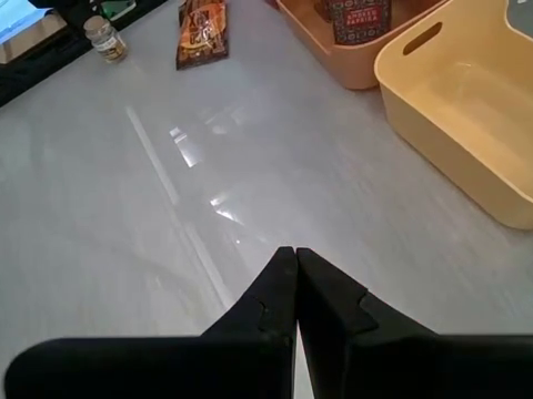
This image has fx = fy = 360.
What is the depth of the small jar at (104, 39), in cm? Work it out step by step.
Physical size ≈ 4.2 cm
Edge pixels: (94, 48), (116, 30)
Size in pixels = √((116 − 94)² + (48 − 30)²) = 28 px
Depth = focal length × physical size ÷ size in pixels = 360 × 4.2 ÷ 28 = 54.0 cm
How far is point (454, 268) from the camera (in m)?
0.307
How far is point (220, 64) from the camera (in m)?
0.499
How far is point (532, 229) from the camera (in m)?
0.303
